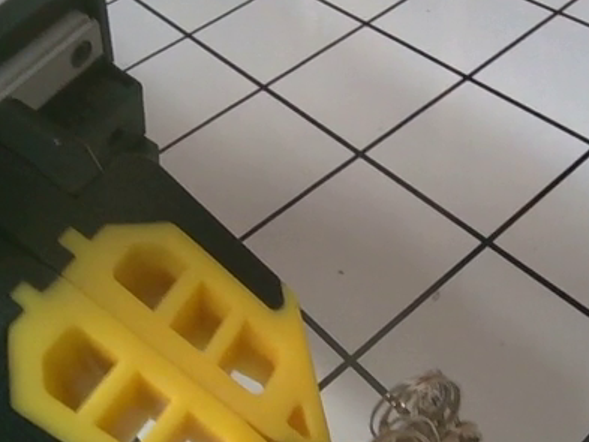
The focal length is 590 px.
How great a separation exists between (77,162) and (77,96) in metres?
0.036

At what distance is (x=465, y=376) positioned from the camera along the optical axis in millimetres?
267

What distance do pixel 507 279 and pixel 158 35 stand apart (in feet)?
1.120

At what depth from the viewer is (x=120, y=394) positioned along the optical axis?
0.322ft

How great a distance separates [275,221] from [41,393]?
25.6 cm

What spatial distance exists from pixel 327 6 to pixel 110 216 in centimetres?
41.8

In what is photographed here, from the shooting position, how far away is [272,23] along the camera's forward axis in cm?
47.8

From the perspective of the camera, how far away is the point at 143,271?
0.111 meters

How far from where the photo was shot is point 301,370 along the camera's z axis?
113mm

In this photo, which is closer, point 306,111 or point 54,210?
point 54,210

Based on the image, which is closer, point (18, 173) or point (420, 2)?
point (18, 173)

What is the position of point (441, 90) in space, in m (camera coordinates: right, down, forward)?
(0.099, -0.087, 0.398)

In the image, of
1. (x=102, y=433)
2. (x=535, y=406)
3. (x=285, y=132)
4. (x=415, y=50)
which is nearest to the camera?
(x=102, y=433)

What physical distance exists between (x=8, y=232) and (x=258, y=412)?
0.171 ft

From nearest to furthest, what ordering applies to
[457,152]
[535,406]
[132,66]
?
[535,406], [457,152], [132,66]

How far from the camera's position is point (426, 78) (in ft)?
1.340

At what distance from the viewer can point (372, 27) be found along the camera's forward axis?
457mm

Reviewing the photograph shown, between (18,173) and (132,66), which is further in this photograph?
(132,66)

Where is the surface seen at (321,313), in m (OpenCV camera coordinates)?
(0.014, 0.048, 0.301)

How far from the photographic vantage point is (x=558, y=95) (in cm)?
37.9

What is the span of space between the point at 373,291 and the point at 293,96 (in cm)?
17.0

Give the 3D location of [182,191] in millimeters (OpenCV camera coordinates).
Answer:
(-21, -6, 114)

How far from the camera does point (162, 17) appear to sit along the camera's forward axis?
0.510 metres
